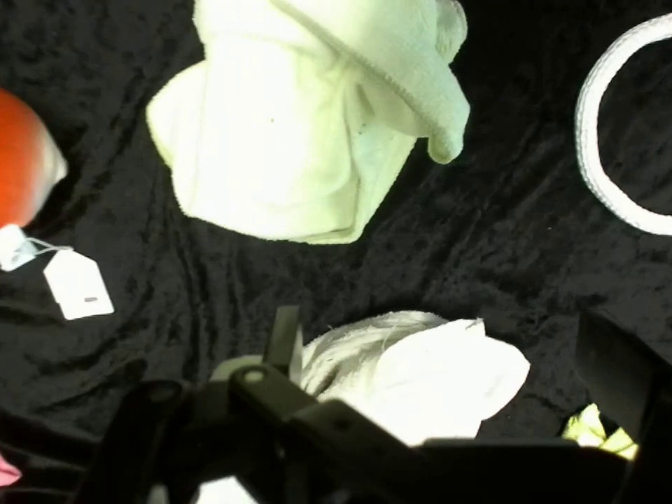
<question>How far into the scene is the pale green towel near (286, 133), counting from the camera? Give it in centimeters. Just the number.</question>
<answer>29.6</answer>
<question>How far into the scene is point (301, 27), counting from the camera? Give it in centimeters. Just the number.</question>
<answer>26.1</answer>
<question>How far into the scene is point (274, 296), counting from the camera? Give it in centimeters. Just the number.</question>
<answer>37.4</answer>
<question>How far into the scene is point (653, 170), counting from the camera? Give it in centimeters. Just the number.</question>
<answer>36.5</answer>
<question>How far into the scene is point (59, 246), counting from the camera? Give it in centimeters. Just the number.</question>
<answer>34.6</answer>
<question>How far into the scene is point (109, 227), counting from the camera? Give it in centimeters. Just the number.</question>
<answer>34.5</answer>
